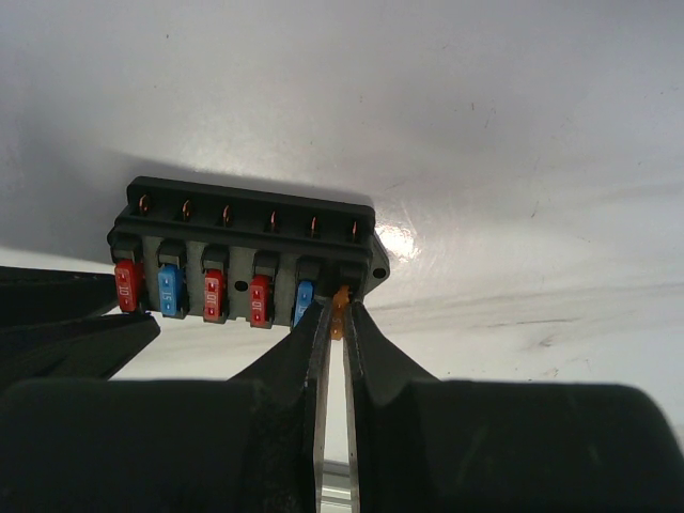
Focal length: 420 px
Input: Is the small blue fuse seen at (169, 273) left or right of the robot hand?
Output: left
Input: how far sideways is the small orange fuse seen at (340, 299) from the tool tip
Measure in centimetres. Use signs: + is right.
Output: +0.4
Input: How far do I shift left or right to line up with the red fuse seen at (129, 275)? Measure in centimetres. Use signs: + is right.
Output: -6.7
